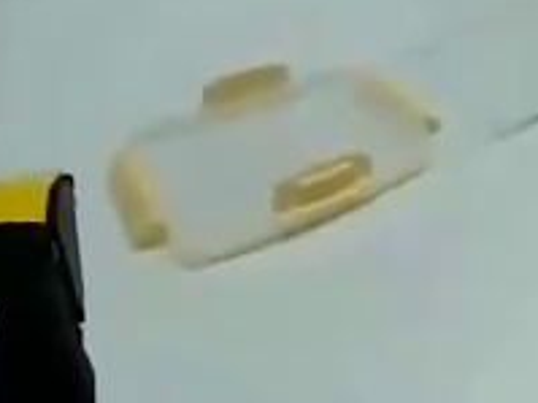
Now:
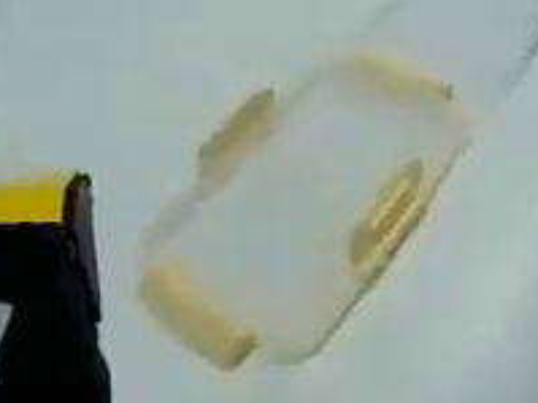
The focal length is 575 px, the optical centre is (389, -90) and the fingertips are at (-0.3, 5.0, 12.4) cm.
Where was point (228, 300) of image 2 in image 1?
[168, 200]
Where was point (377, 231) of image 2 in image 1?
[305, 191]
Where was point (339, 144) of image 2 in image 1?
[324, 128]
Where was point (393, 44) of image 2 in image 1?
[409, 75]
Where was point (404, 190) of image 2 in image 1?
[343, 170]
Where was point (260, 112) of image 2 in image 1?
[273, 80]
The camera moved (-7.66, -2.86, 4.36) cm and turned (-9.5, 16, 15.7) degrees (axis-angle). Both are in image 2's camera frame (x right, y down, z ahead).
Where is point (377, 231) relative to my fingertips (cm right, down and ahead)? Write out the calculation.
Same point in image 1: (305, 191)
Lens distortion: significant, but it mostly cancels in the depth
With the camera's turn undone = (305, 191) rotated by (9.5, -16, -15.7) degrees = (213, 128)
Shift in x = 213 - 377 = -164 px
Pixels from centre = 213 - 389 = -176 px
Depth = (focal length × move right - pixels from centre × move ahead) / shift = (575 × (-7.66) - (-176) × 4.36) / (-164) = (-4404.5 - (-767.36)) / (-164) = -3637.14 / (-164) = 22.2 cm
Right of the camera ≈ -0.5 cm
Down from the camera ≈ 14.0 cm
Offset = (right, down, depth) - fingertips = (-0.5, 14.0, 22.2) - (-0.3, 5.0, 12.4) = (-0.2, 9.0, 9.8) cm
Is that point where the fingertips would close? no
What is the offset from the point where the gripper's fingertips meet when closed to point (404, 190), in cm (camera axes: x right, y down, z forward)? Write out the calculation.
Same point in image 1: (343, 170)
Lens distortion: significant, but it mostly cancels in the depth
With the camera's turn undone = (343, 170) rotated by (9.5, -16, -15.7) degrees = (244, 96)
Shift in x = 244 - 404 = -160 px
Pixels from centre = 244 - 389 = -145 px
Depth = (focal length × move right - pixels from centre × move ahead) / shift = (575 × (-7.66) - (-145) × 4.36) / (-160) = (-4404.5 - (-632.2)) / (-160) = -3772.3 / (-160) = 23.6 cm
Right of the camera ≈ 0.6 cm
Down from the camera ≈ 12.5 cm
Offset = (right, down, depth) - fingertips = (0.6, 12.5, 23.6) - (-0.3, 5.0, 12.4) = (0.9, 7.5, 11.2) cm
Is that point where the fingertips would close? no
